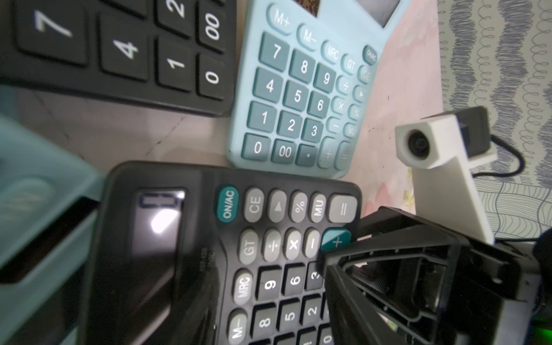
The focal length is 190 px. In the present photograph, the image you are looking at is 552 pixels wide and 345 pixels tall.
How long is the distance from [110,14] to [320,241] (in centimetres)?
14.3

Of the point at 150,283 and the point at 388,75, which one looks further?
the point at 388,75

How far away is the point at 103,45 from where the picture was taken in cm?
6.4

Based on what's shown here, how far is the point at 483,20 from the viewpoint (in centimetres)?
30.2

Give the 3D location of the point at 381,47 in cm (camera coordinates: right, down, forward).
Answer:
(8.9, -9.2, 15.8)

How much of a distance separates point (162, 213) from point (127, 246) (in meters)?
0.015

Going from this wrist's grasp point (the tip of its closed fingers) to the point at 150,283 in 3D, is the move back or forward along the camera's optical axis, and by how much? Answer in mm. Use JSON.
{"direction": "back", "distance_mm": 18}

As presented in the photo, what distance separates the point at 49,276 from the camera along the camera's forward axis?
0.063m

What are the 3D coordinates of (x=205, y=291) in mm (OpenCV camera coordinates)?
(-29, 50, 83)

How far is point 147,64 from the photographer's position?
7.3 cm

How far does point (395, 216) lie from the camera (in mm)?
158

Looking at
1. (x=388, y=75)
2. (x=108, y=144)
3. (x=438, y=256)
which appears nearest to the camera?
(x=108, y=144)

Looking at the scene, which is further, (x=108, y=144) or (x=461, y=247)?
(x=461, y=247)

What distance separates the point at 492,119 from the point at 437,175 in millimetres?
369

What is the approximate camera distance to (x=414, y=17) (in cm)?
23.9

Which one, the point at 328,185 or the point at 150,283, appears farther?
the point at 328,185

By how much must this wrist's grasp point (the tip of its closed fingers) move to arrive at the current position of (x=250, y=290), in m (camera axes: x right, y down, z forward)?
(-0.012, 0.012, 0.010)

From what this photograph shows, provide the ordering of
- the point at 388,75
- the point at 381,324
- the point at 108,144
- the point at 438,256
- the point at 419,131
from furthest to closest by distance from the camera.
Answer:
the point at 388,75
the point at 419,131
the point at 438,256
the point at 108,144
the point at 381,324

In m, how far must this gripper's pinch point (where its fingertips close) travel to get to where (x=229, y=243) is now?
0.026

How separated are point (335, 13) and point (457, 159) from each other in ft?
0.396

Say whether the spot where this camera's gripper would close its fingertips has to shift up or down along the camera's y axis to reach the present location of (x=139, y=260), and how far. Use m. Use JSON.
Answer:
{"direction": "up", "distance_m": 0.017}

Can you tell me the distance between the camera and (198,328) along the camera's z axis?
0.258ft

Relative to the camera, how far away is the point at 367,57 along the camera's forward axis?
0.151 meters

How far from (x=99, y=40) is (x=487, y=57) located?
0.505 m

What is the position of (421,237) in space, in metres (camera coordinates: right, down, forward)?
(0.096, 0.042, 0.124)

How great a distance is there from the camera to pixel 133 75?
0.228ft

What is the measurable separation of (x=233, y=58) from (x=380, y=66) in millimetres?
184
